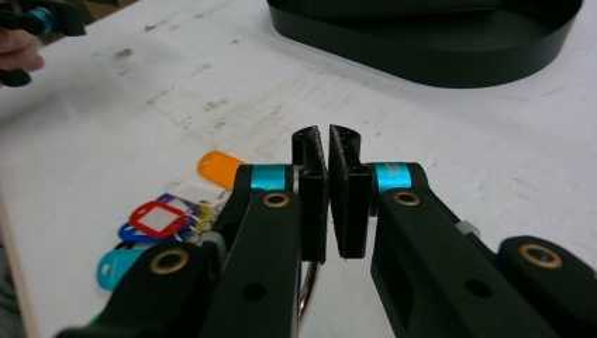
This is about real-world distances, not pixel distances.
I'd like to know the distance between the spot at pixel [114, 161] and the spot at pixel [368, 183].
About 9.4 inches.
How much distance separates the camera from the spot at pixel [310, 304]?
About 5.8 inches.
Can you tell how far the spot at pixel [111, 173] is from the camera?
About 9.5 inches.
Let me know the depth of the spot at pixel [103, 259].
About 6.7 inches.
